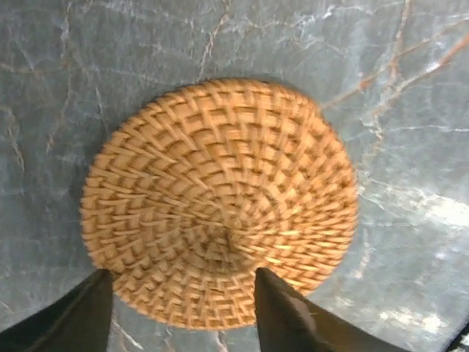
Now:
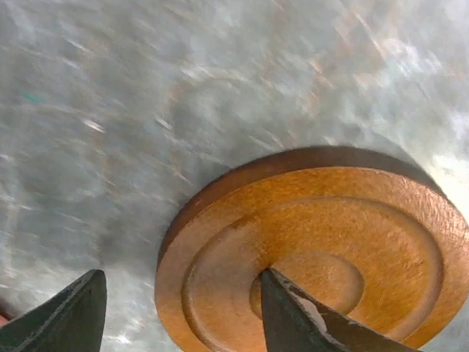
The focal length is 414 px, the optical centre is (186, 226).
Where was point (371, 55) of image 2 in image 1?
out of view
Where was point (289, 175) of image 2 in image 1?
out of view
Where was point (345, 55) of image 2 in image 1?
out of view
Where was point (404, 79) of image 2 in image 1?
out of view
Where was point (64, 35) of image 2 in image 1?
out of view
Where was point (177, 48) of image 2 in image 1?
out of view
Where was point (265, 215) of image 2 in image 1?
out of view
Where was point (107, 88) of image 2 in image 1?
out of view
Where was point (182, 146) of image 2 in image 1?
out of view
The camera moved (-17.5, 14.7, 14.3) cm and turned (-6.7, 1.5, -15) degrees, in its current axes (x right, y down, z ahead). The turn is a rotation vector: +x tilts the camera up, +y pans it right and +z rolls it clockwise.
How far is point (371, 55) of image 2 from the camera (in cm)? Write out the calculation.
Same point in image 1: out of view, so can't triangulate
Depth by eye ~ 10.6 cm
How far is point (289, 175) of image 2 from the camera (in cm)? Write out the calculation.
Same point in image 1: out of view, so can't triangulate
Depth by eye ~ 12.1 cm
